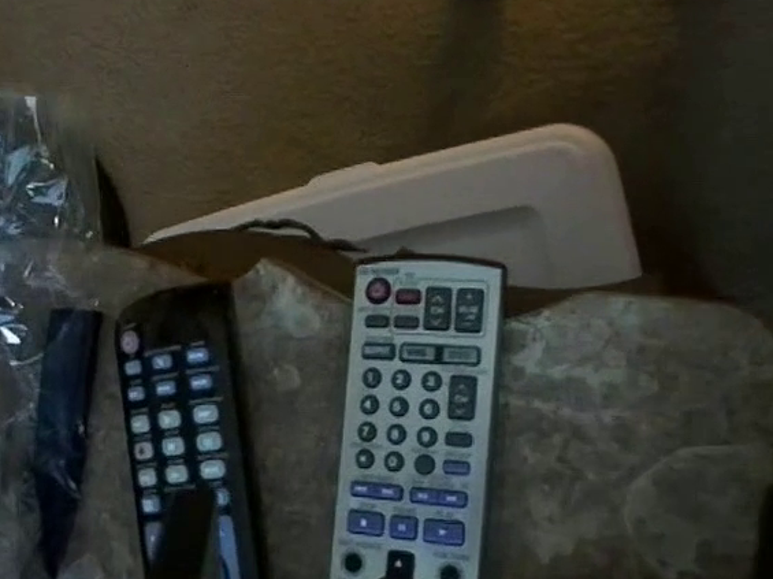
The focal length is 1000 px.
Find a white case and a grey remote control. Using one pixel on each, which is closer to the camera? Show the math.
White case: at (490, 199), depth ~ 74.1 cm
Grey remote control: at (412, 479), depth ~ 32.6 cm
Compare the depths: 32.6 < 74.1
Answer: grey remote control
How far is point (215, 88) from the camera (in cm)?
101.5
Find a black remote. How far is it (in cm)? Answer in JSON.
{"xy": [190, 467], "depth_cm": 34.9}
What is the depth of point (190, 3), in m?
1.02
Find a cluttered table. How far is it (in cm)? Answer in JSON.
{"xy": [627, 455], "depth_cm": 32.4}
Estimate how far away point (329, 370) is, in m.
0.35
